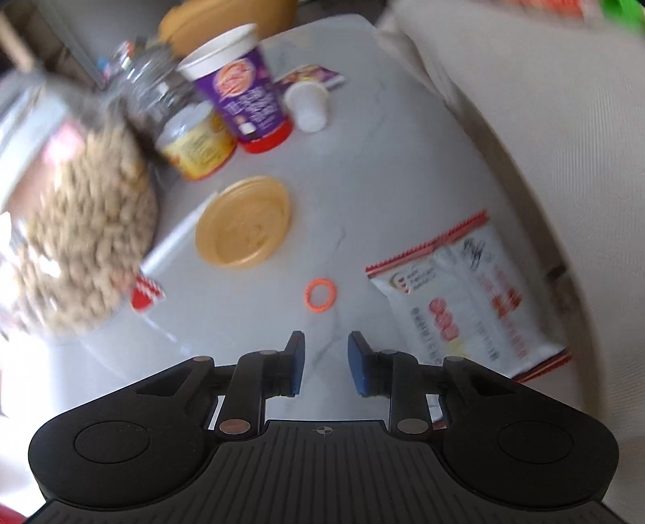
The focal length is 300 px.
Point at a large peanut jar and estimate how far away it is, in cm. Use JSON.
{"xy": [77, 225], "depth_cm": 19.5}
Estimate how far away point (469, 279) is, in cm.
16.3
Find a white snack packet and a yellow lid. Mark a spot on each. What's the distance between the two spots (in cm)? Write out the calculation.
White snack packet: at (467, 298), depth: about 15.8 cm
Yellow lid: at (244, 221), depth: about 24.2 cm
Offset across the image: about 15.8 cm
Depth offset = 24.2 - 15.8 = 8.4 cm
Distance = sqrt(offset across the image^2 + depth offset^2) = sqrt(15.8^2 + 8.4^2) = 17.9 cm
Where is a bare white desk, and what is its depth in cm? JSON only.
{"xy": [363, 169], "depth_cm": 23.8}
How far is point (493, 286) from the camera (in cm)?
15.4
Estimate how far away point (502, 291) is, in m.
0.151
